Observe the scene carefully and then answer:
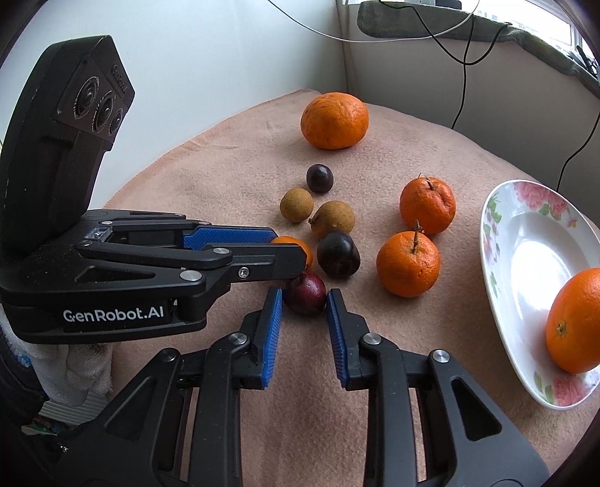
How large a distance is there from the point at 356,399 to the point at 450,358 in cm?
5.4

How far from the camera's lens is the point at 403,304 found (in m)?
0.120

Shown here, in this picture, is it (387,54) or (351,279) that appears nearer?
(351,279)

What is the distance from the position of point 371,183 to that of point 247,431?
198mm

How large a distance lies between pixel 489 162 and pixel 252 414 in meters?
0.311

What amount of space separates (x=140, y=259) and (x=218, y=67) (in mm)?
325

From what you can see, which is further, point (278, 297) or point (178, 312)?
point (278, 297)

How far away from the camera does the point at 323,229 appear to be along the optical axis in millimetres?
148

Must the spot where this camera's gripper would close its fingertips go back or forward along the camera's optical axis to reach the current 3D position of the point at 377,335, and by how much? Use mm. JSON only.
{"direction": "back", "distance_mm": 53}

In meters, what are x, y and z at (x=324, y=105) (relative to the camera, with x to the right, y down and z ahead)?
(0.022, -0.128, 0.198)

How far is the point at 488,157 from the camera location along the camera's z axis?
0.191 metres

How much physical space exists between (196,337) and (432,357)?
0.127 m

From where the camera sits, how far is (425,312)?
0.114 meters

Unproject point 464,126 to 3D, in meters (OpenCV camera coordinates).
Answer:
(0.294, -0.200, 0.305)

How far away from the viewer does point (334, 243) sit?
128 mm

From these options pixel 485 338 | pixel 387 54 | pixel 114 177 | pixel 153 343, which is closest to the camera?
pixel 485 338

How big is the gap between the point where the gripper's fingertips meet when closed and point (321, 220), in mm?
52

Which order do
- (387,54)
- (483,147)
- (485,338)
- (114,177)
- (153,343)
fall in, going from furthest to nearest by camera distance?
(387,54)
(483,147)
(114,177)
(153,343)
(485,338)

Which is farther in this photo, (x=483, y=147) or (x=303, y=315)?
(x=483, y=147)

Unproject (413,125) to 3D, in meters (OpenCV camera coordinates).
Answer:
(0.141, -0.142, 0.245)

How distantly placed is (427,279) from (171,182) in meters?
0.277

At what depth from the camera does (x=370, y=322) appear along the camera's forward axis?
116 mm

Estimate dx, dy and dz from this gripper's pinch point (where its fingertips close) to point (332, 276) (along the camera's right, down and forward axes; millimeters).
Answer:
(17, -13, 6)

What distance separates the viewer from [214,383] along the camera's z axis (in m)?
0.054

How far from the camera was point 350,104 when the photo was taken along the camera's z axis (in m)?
0.196

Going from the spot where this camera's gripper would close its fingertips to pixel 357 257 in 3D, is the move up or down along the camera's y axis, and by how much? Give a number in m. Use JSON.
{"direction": "up", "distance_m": 0.025}

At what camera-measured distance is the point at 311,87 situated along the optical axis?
0.396 metres
